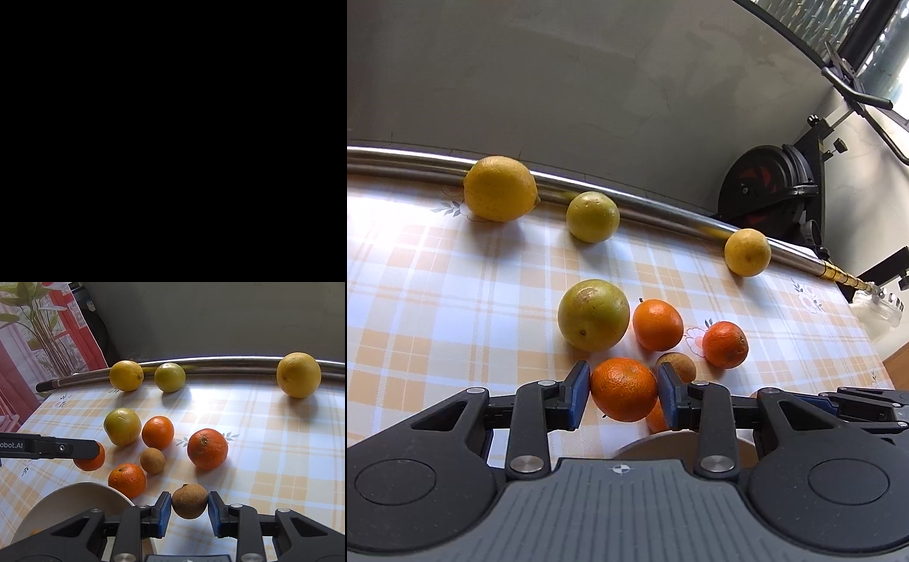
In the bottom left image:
### Guess how far the spot at <98, 492> is from the lens. I need it in centimetres. Round it. Number only.
20

### Work out which of the brown kiwi located at <189, 504> and the cream bowl located at <73, 498> is closer to the camera.
brown kiwi

### The spot at <43, 521> and the spot at <183, 402>: which of them is farther from the lens?
spot at <183, 402>

### Along the viewing direction, how far away is the spot at <125, 312>? I need it in centimetres. Round it. Number only.
143

### Depth check: which is nearer the camera, the spot at <340, 416> or the spot at <109, 351>?
spot at <340, 416>

### If I'm looking through this camera, how far away is the spot at <45, 398>? I need it in centimetres. Round it. Number only.
84

### If you stretched a string from the brown kiwi located at <189, 504> straight to the cream bowl located at <73, 498>, how long would it be? I need it in centimetres. Round it. Number only.
15

